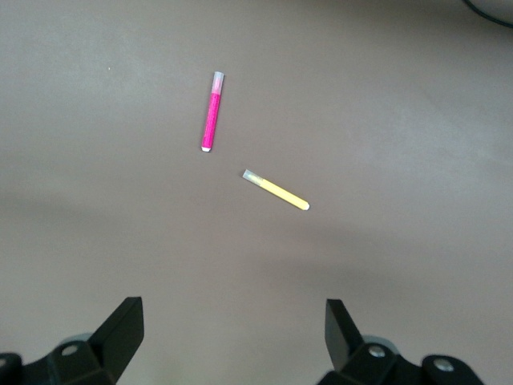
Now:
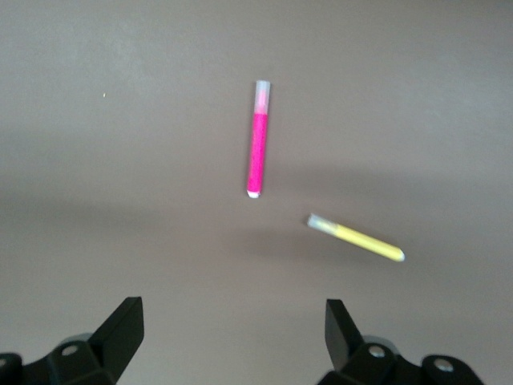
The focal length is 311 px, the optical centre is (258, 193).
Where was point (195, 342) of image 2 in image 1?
[151, 261]
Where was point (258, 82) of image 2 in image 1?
[215, 72]
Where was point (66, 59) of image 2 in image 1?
[86, 41]
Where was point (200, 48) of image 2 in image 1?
[179, 45]
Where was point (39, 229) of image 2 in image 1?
[46, 159]
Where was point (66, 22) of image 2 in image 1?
[91, 16]
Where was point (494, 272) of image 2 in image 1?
[373, 226]
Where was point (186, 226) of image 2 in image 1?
[155, 168]
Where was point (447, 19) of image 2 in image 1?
[340, 48]
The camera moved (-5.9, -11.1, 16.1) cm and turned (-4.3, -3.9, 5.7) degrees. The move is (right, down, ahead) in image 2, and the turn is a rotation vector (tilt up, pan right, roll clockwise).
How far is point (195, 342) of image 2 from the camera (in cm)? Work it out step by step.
In image 1: (151, 261)
Lens distortion: small
Without the rotation = (151, 261) rotated by (4.3, 3.9, -5.7) degrees = (181, 245)
Disparity in y = 245 - 342 = -97 px
Pixels from centre = 245 - 193 = 52 px
Depth = (focal length * move down - pixels from centre * move ahead) / disparity = (311 * (-11.1) - 52 * 16.1) / (-97) = (-3452.1 - 837.2) / (-97) = -4289.3 / (-97) = 44.2 cm
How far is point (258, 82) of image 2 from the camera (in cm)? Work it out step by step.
In image 1: (215, 72)
Lens distortion: small
Without the rotation = (215, 72) rotated by (4.3, 3.9, -5.7) degrees = (222, 49)
Disparity in x = 222 - 258 = -36 px
Pixels from centre = 222 - 258 = -36 px
Depth = (focal length * move right - pixels from centre * move ahead) / disparity = (311 * (-5.9) - (-36) * 16.1) / (-36) = (-1834.9 - (-579.6)) / (-36) = -1255.3 / (-36) = 34.9 cm
